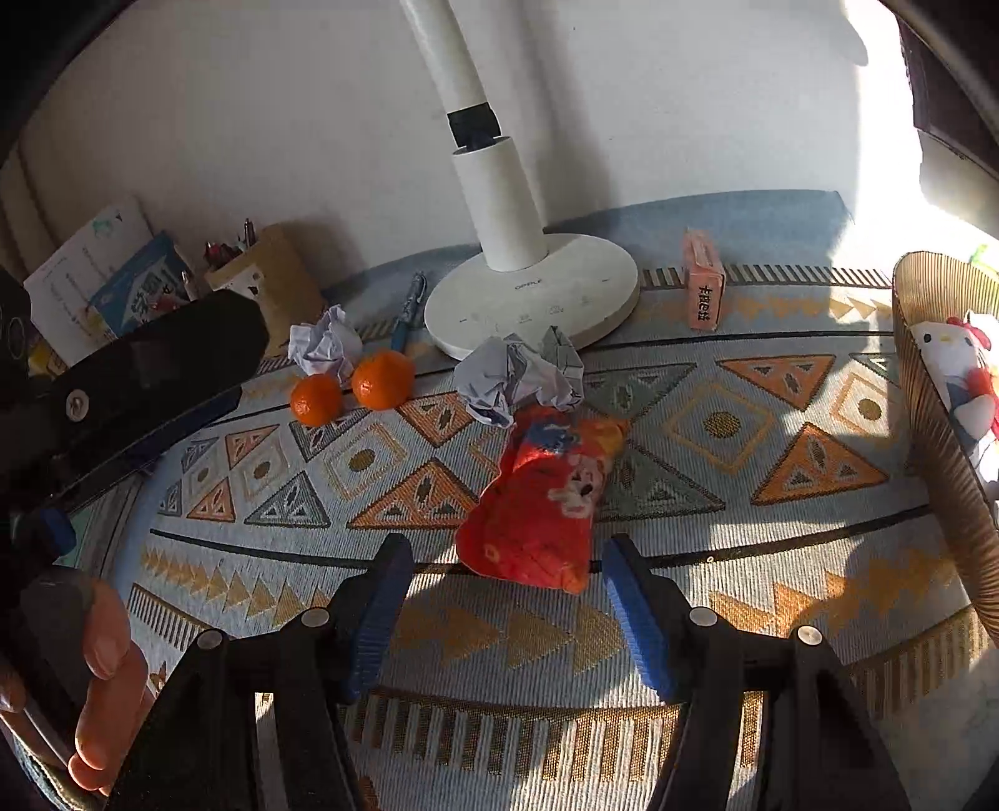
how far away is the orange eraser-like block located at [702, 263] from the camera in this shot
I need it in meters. 0.178 m from the camera.
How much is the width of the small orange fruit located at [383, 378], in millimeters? About 42 mm.
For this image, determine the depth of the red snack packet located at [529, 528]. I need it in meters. Roughly 0.143 m from the viewpoint.
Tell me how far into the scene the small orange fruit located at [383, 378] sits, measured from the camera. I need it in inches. Roughly 8.8 in.
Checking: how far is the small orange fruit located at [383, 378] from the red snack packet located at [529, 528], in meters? 0.135 m or so.
